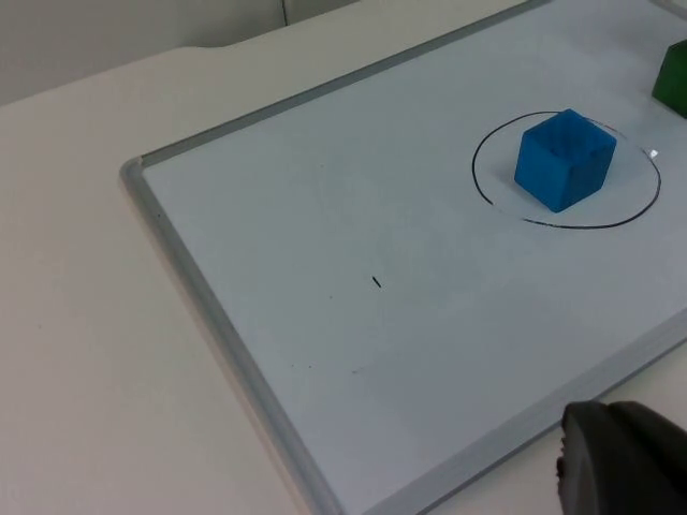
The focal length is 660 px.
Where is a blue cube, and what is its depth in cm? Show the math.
Pixel: (566, 152)
Edges: (537, 197), (589, 121)
Size in the image = √((589 − 537)² + (197 − 121)²) = 92 px
Physical size ≈ 6.8 cm
Depth = focal length × physical size ÷ size in the image = 660 × 6.8 ÷ 92 = 48.8 cm
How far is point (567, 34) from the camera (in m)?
0.685
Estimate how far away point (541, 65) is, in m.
0.652
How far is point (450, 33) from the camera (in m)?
0.698
